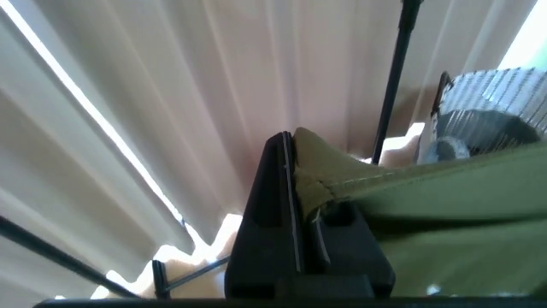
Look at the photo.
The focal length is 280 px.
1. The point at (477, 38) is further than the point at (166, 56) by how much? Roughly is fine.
41 cm
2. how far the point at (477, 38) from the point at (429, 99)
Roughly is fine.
24 cm
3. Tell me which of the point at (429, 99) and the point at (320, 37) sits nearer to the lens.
the point at (320, 37)
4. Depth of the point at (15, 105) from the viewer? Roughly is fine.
52 cm
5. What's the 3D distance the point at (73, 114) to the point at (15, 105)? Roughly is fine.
10 cm
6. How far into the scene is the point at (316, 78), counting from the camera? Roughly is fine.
75 cm
